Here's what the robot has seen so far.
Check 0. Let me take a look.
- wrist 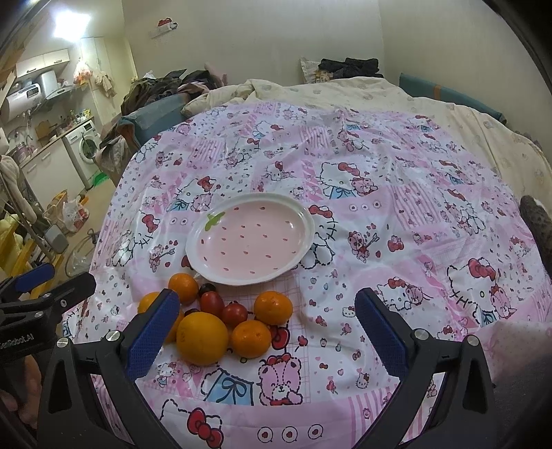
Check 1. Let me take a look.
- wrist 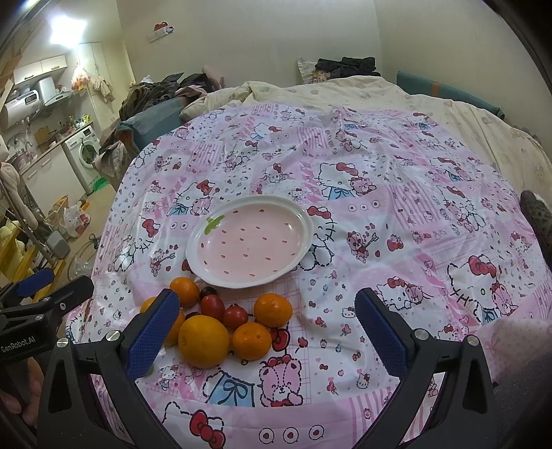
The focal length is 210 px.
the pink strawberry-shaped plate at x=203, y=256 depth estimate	326 mm
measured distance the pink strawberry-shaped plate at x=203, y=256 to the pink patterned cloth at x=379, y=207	305 mm
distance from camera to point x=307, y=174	457 mm
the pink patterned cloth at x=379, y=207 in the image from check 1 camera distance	330 mm
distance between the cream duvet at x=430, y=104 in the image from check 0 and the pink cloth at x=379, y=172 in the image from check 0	810 mm
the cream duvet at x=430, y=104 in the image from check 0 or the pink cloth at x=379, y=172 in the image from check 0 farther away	The cream duvet
